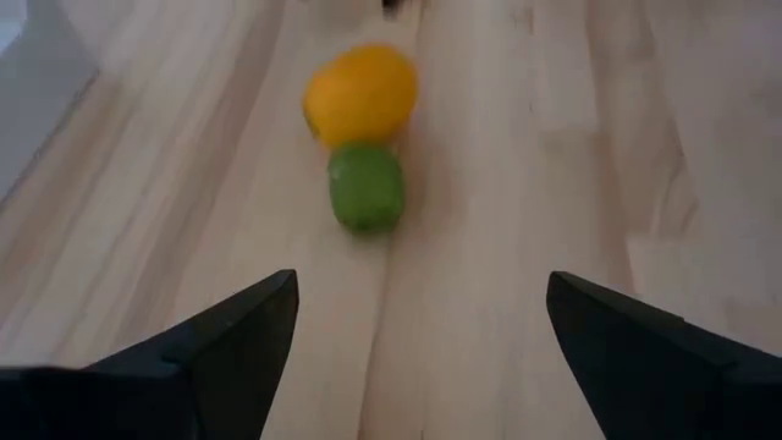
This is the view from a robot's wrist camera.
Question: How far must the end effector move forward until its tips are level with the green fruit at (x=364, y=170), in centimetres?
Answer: ~11.3 cm

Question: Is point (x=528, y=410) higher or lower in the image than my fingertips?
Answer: lower

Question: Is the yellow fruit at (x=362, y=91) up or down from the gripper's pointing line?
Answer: up

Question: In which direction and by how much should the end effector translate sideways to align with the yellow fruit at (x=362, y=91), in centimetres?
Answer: left by 2.9 cm

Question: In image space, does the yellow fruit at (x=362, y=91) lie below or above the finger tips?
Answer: above

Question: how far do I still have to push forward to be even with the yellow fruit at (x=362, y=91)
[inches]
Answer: ~5.5 in

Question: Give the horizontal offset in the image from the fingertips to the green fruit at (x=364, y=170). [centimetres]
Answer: left by 2.6 cm

